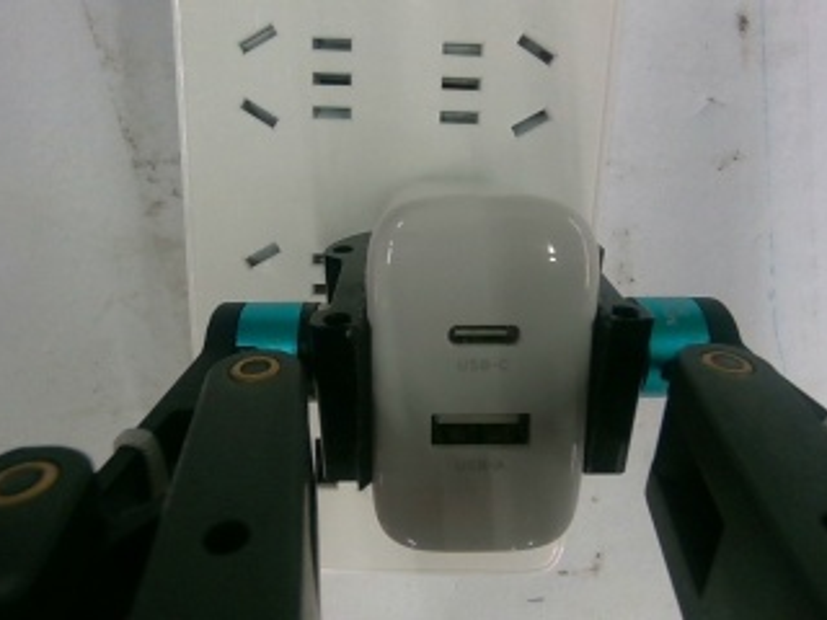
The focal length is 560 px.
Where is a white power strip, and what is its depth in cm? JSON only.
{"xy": [355, 96], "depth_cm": 11.0}
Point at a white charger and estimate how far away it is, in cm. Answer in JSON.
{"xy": [484, 257], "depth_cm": 8.0}
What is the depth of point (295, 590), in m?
0.04
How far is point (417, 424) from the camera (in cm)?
8.7
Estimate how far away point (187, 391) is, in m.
0.08
